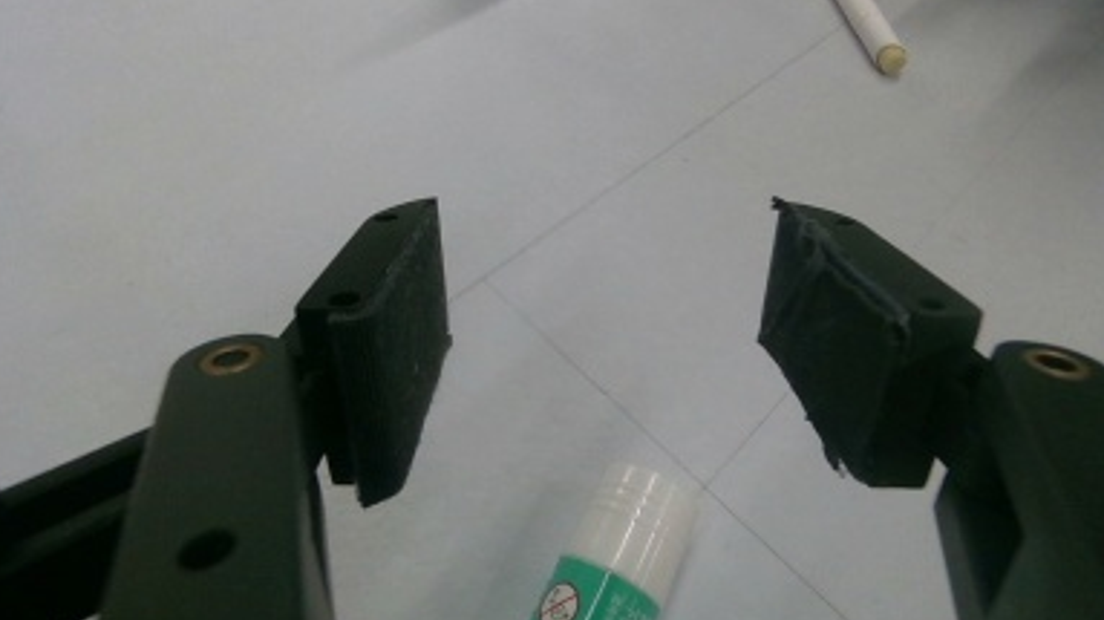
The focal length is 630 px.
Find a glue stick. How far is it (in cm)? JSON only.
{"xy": [609, 586], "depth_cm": 13.1}
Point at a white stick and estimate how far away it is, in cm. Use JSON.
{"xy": [854, 1], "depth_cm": 29.4}
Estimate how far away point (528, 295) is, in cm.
20.0
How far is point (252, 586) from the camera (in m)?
0.050
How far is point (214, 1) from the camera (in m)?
0.267
